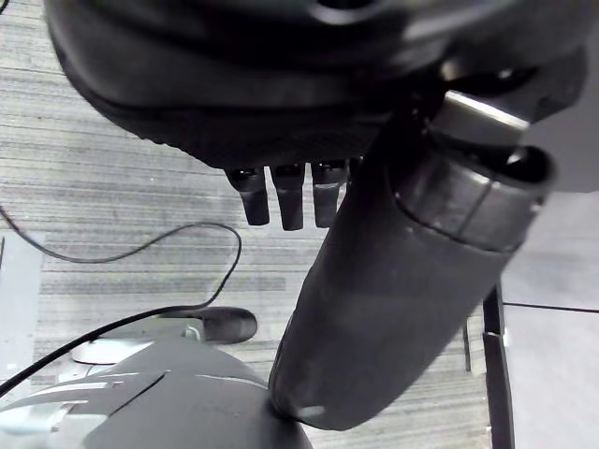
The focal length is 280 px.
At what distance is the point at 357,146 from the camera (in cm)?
7.1

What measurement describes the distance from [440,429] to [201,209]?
743 mm

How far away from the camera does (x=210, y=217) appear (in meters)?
0.604

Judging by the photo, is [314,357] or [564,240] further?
[564,240]

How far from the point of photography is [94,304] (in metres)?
0.549

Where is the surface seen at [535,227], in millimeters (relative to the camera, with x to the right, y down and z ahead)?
(492, -20, 619)

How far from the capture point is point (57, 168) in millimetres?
559

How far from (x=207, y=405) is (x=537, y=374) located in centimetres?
74.3

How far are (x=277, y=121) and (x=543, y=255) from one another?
0.741 meters

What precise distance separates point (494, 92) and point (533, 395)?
0.817 metres

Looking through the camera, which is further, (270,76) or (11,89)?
(11,89)

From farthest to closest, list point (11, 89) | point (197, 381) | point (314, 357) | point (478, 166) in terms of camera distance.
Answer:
1. point (11, 89)
2. point (197, 381)
3. point (314, 357)
4. point (478, 166)

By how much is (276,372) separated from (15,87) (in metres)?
0.823

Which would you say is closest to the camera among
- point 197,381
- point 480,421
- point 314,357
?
point 314,357

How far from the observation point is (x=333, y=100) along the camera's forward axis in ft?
0.175

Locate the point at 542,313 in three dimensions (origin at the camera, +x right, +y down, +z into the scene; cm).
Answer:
(49.2, 16.4, 60.2)

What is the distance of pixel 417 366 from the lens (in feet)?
0.222

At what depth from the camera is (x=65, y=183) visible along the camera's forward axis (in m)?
0.560

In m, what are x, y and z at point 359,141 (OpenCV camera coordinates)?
(0.012, -0.023, 0.068)

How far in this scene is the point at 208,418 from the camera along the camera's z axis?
132mm

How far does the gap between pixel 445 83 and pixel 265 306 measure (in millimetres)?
590

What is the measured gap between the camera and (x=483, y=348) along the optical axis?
72.0 cm
